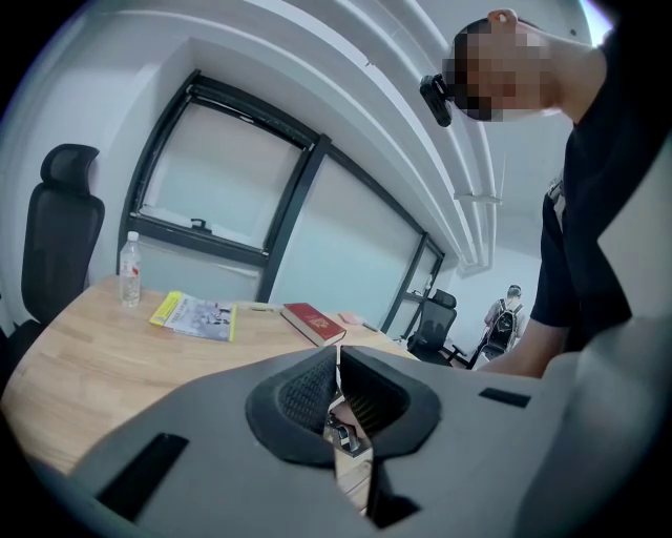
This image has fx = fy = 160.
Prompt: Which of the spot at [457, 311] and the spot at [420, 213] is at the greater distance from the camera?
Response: The spot at [457, 311].

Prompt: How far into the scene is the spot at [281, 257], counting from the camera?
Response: About 99 centimeters.

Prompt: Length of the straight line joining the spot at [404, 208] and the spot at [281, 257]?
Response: About 141 centimeters.

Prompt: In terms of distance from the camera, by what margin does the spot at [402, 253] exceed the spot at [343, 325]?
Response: About 102 centimeters.

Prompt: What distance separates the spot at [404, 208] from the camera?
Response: About 162 centimeters.

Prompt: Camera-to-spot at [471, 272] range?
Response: About 283 centimeters.

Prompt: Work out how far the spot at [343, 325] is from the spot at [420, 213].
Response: About 145 centimeters.

